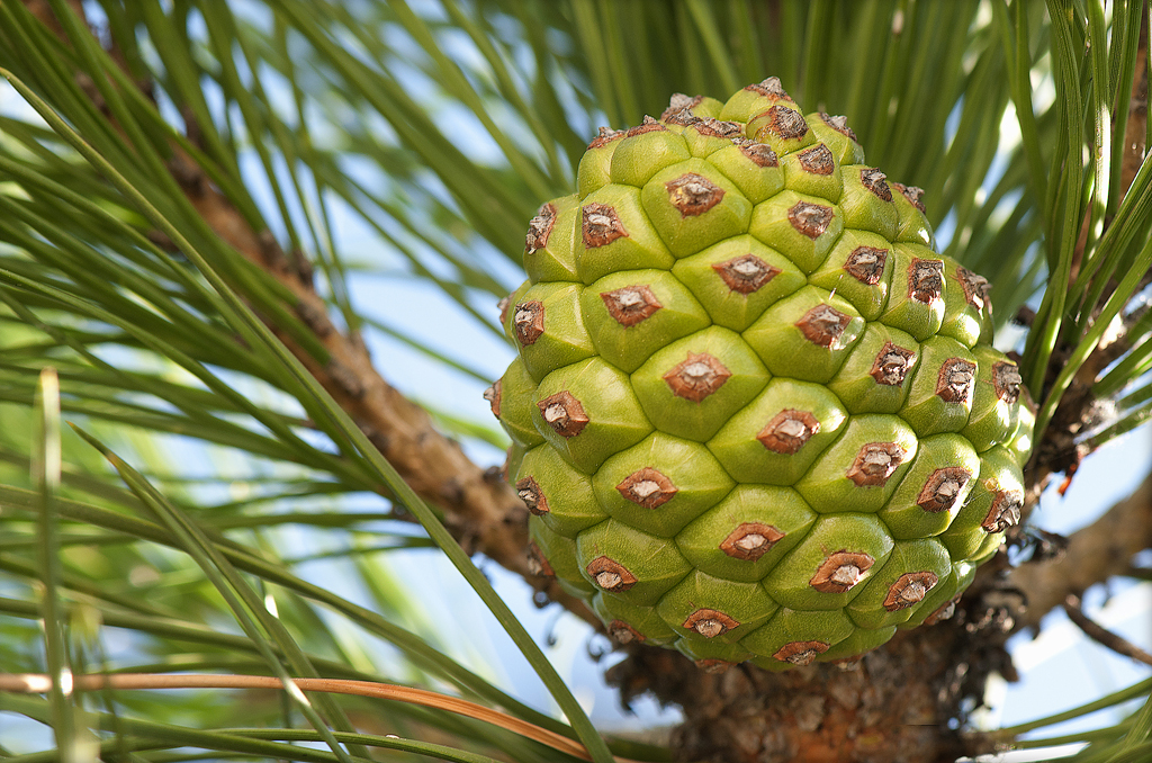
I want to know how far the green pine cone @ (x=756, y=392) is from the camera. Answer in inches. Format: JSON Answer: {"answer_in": 7.1}
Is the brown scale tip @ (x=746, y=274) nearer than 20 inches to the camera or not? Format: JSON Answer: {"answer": true}
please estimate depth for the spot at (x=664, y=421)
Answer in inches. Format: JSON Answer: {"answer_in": 7.2}
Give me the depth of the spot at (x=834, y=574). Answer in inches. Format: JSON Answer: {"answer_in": 7.1}
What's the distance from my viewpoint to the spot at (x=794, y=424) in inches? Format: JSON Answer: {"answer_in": 6.9}
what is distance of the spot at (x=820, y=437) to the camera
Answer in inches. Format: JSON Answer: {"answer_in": 7.1}
